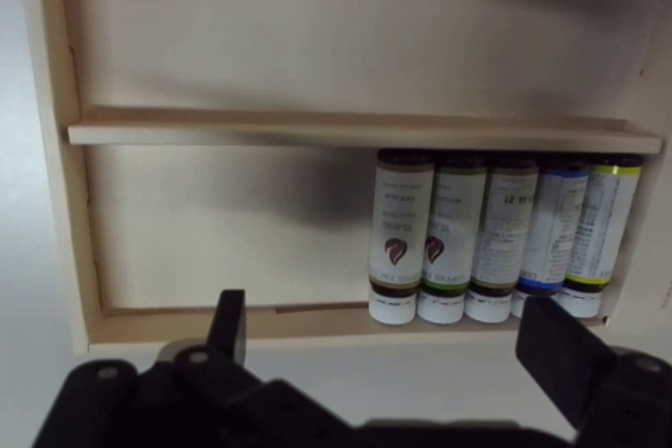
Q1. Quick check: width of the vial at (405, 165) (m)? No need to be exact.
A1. 0.02 metres.

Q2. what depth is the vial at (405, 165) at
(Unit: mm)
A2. 209 millimetres.

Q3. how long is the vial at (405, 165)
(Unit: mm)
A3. 81 millimetres.

